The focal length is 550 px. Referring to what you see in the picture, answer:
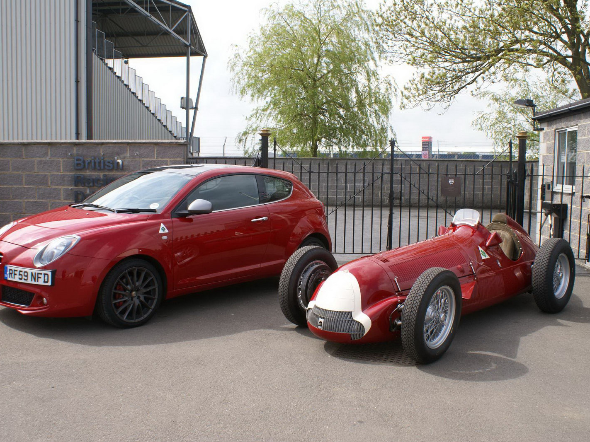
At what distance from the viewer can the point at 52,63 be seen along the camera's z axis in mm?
14606

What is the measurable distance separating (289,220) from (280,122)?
55.8 feet

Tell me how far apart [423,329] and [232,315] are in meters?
2.35

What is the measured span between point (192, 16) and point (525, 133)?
15.4 meters

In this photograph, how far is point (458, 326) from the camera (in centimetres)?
549

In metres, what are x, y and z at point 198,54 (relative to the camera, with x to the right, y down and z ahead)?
(-4.22, -7.31, 23.95)

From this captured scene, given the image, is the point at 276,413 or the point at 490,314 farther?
the point at 490,314

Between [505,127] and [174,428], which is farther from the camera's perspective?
[505,127]

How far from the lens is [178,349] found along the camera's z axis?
4713mm

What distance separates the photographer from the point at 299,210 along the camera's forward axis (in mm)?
6926

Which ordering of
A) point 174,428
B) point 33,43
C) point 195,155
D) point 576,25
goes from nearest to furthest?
1. point 174,428
2. point 33,43
3. point 576,25
4. point 195,155

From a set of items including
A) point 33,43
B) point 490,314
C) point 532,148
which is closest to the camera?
point 490,314

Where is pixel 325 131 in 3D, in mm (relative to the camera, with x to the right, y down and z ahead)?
(1284, -3816, 23154)

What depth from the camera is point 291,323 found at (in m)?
5.59

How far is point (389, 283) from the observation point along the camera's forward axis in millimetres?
4651

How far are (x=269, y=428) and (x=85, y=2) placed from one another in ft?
47.7

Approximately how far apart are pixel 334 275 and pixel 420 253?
97 cm

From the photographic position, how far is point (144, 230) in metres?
5.37

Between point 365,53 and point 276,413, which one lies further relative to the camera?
point 365,53

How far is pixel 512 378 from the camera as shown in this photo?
4.15m

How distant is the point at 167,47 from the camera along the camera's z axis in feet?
84.1

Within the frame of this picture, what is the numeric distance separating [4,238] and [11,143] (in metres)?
5.25

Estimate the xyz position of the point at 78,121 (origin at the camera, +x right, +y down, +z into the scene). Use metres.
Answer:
(-5.91, -2.73, 14.94)
